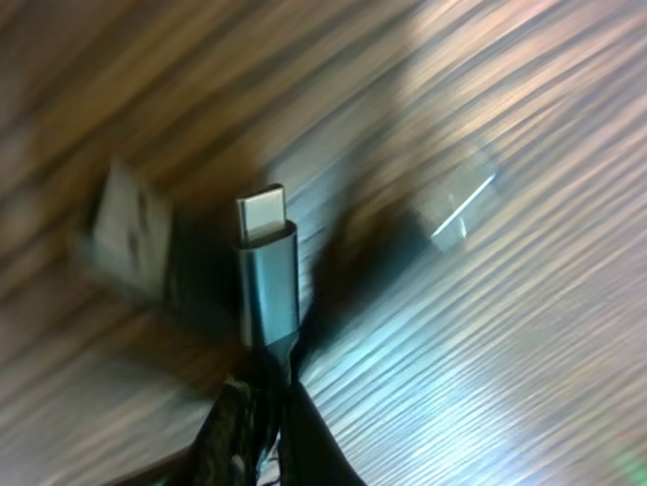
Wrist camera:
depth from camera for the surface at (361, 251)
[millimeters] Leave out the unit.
89
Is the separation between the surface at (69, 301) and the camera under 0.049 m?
No
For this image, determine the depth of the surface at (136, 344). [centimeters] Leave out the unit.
8.3
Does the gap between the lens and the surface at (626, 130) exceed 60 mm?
Yes
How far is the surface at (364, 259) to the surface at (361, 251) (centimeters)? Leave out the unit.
0.2
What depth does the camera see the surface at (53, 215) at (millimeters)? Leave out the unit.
67
